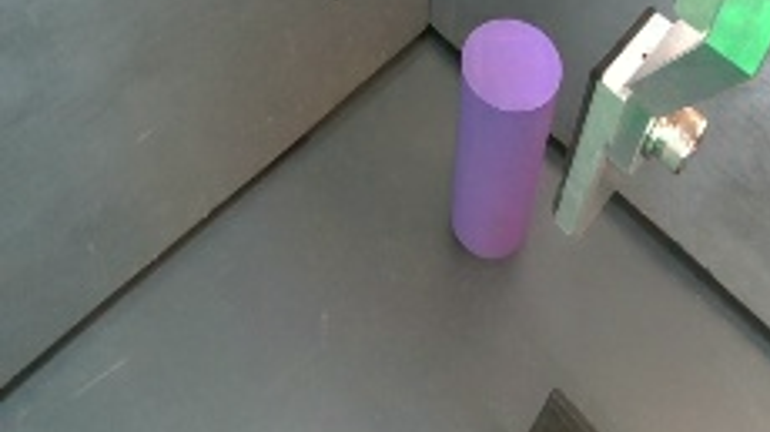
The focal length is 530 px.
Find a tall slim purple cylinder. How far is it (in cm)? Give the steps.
Position in the image: (510, 68)
Opposite edges: (461, 136), (544, 142)
Span in the image = √((544 − 461)² + (142 − 136)²) = 83 px
Actual span ≈ 4.2 cm
Depth = focal length × actual span / span in the image = 530 × 4.2 / 83 = 26.8 cm
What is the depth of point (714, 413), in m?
0.280
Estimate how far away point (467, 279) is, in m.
0.317
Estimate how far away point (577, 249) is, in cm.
32.7
